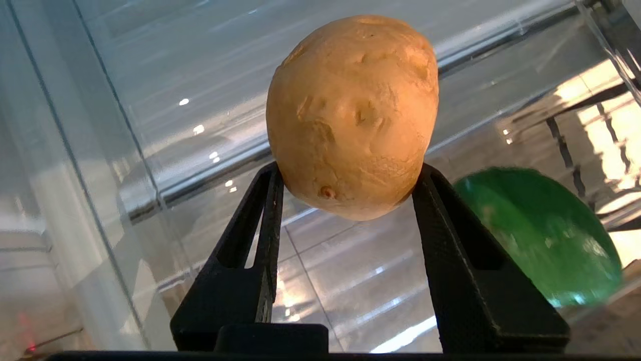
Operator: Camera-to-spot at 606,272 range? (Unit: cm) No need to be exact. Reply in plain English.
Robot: Roughly 15 centimetres from the viewpoint.
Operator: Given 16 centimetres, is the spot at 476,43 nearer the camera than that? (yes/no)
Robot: No
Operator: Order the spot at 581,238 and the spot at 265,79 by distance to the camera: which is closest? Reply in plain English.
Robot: Looks like the spot at 581,238.
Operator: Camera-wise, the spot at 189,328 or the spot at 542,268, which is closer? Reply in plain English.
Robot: The spot at 189,328 is the nearer one.
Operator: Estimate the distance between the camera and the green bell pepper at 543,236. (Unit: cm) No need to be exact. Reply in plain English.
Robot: The camera is 16 centimetres from the green bell pepper at 543,236.
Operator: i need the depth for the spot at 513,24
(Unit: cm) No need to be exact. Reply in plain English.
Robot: 27 centimetres from the camera.
